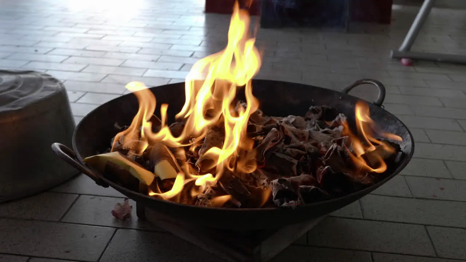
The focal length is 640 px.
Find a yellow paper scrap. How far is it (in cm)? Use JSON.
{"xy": [122, 163], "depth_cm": 96.8}
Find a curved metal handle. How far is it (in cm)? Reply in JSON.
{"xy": [74, 162], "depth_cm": 90.8}
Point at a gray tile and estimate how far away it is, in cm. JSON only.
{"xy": [372, 236], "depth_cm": 112.5}
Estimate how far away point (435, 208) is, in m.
1.208
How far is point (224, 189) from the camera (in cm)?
95.3
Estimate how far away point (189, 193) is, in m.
0.983
